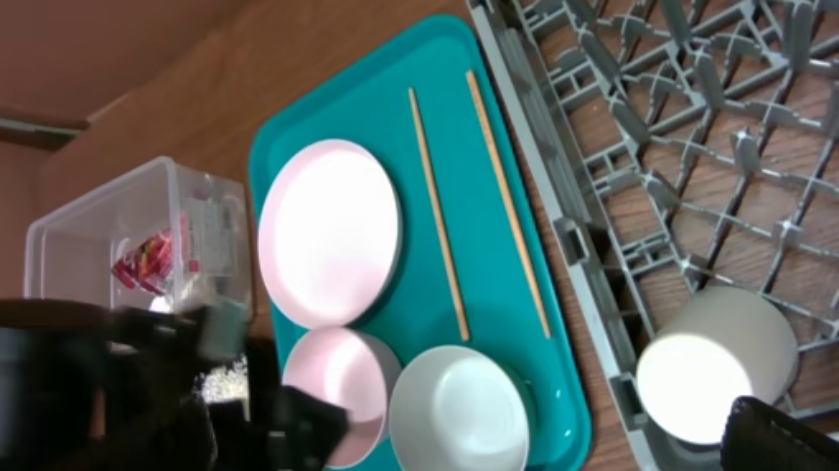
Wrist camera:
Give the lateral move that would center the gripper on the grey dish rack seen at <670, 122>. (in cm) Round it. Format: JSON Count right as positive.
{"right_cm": 14}
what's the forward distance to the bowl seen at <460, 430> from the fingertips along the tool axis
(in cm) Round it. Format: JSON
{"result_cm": 26}
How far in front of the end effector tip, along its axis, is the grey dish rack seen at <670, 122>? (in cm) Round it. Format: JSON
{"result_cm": 30}
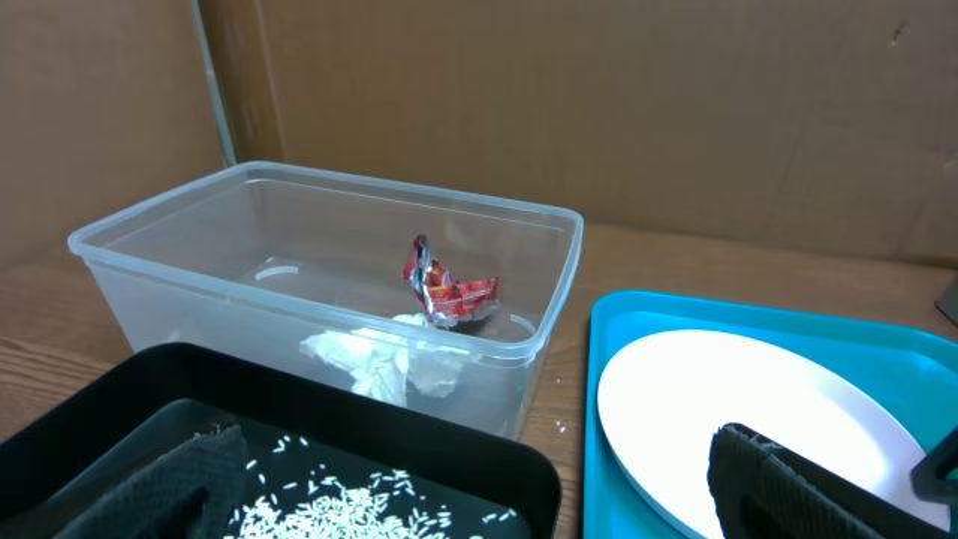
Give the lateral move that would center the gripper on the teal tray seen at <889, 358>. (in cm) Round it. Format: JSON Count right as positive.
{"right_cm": 33}
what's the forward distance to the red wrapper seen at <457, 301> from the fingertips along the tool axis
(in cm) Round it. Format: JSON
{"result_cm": 23}
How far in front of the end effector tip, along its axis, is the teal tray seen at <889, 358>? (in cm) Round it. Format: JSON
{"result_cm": 25}
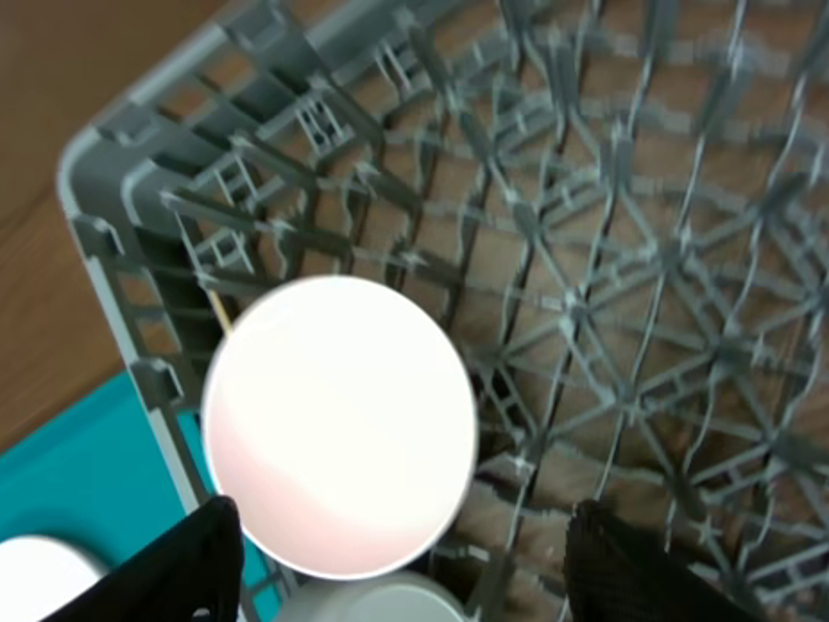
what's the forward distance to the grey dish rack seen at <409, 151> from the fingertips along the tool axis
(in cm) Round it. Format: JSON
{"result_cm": 30}
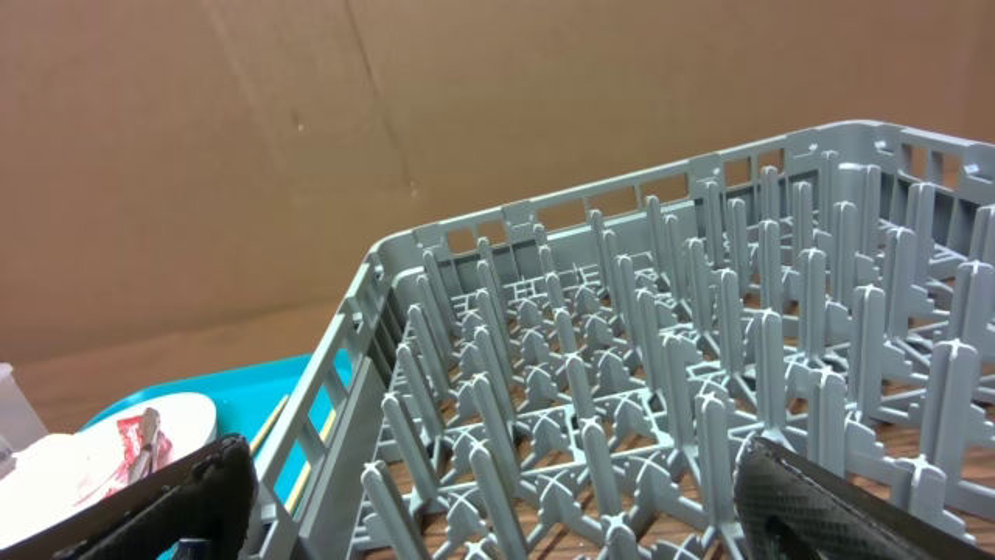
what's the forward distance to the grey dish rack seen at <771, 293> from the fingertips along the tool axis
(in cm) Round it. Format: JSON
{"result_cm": 27}
